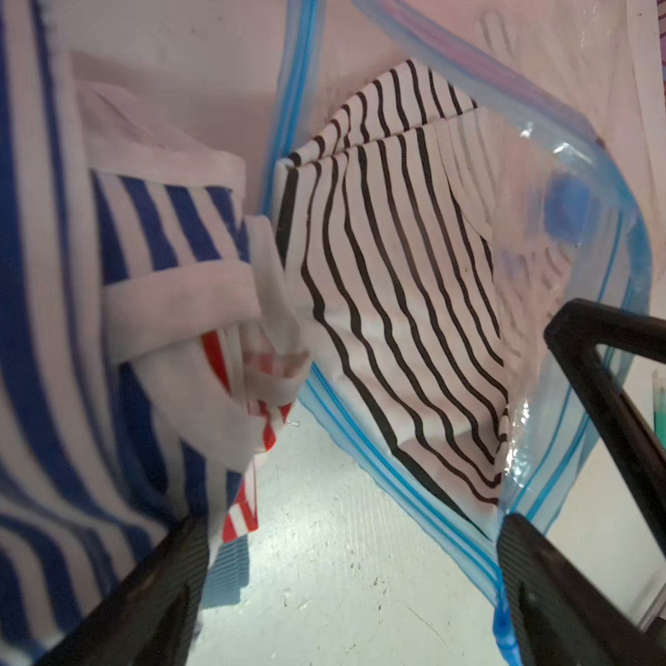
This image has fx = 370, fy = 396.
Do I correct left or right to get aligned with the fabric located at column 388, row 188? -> right
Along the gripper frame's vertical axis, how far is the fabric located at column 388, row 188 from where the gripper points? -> 60 mm up
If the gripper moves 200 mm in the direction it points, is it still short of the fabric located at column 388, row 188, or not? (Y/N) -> N
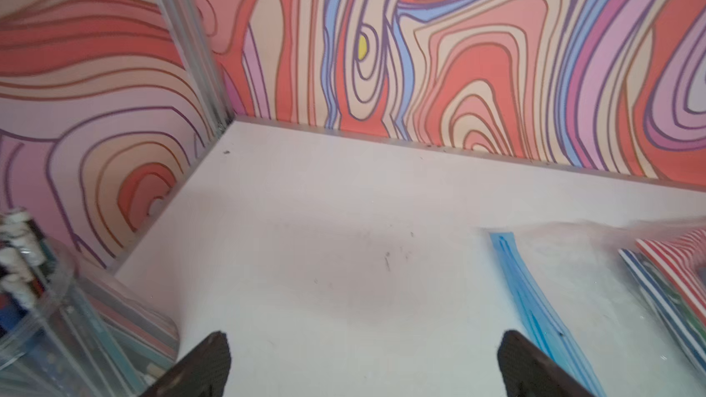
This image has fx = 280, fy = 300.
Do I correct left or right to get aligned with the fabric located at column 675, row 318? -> right
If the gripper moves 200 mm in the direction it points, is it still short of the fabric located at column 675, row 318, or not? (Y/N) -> N
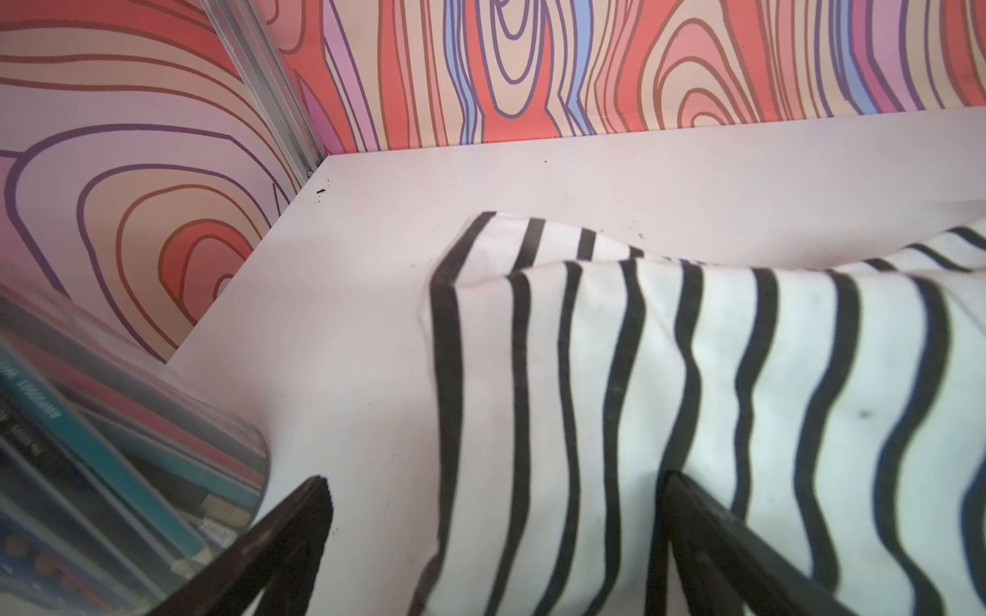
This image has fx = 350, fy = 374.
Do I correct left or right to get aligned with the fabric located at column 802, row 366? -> right
